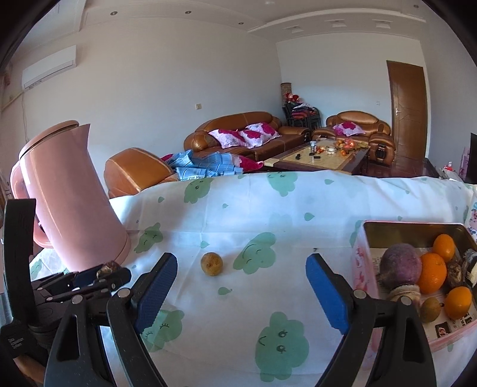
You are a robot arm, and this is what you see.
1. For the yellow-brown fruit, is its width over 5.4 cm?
nope
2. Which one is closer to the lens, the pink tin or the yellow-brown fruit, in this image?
the pink tin
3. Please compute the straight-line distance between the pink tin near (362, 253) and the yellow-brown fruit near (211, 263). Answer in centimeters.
16.2 cm
